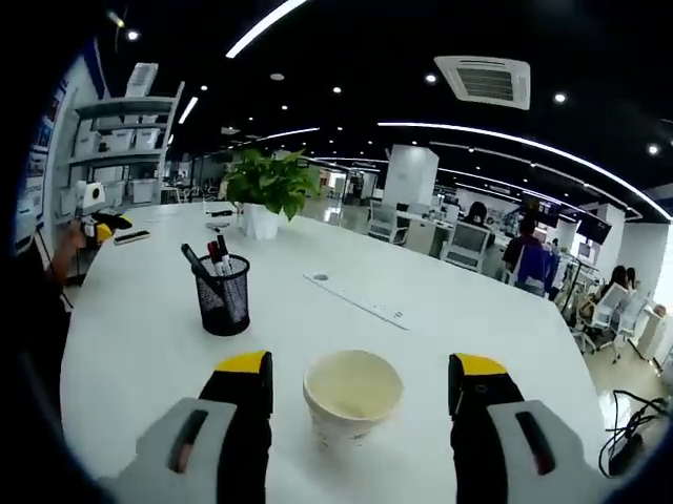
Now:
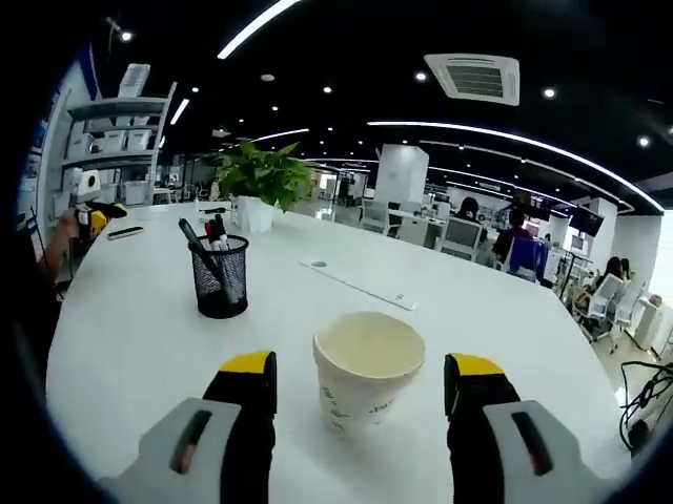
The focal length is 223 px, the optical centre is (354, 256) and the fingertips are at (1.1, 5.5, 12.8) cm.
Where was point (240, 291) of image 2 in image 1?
[242, 309]
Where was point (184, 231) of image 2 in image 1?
[186, 255]
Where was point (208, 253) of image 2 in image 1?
[211, 277]
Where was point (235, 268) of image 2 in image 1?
[237, 287]
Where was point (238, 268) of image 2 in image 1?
[240, 288]
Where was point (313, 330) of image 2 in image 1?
[307, 363]
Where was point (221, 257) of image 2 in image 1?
[223, 281]
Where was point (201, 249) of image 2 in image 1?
[203, 273]
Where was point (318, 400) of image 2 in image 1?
[310, 421]
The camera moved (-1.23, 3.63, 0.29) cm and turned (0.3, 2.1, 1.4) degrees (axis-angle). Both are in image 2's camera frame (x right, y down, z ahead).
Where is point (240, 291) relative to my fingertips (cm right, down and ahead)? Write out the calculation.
Same point in image 1: (242, 309)
Lens distortion: too large to triangulate
Estimated depth ≈ 27.4 cm
Right of the camera ≈ -15.6 cm
Down from the camera ≈ 4.9 cm
Offset = (right, down, depth) − fingertips = (-15.6, 4.9, 27.4) − (1.1, 5.5, 12.8) = (-16.7, -0.6, 14.6) cm
Is that point where the fingertips would close? no
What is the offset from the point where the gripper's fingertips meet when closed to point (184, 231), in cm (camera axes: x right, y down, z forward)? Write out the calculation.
Same point in image 1: (186, 255)
Lens distortion: too large to triangulate
Estimated depth ≈ 20.3 cm
Right of the camera ≈ -19.8 cm
Down from the camera ≈ -2.9 cm
Offset = (right, down, depth) − fingertips = (-19.8, -2.9, 20.3) − (1.1, 5.5, 12.8) = (-20.9, -8.4, 7.5) cm
Is that point where the fingertips would close? no
